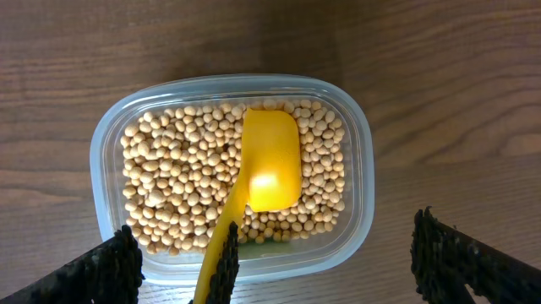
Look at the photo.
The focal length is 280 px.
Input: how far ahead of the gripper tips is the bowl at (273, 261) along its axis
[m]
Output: The bowl at (273, 261): 0.051 m.
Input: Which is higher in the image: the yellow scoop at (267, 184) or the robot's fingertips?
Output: The yellow scoop at (267, 184) is higher in the image.
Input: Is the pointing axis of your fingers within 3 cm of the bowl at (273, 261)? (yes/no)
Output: no
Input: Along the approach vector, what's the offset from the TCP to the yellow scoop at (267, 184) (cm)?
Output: About 5.7 cm.
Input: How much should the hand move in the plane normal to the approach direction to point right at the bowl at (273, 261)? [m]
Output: Move 0.003 m right and 0.059 m down.
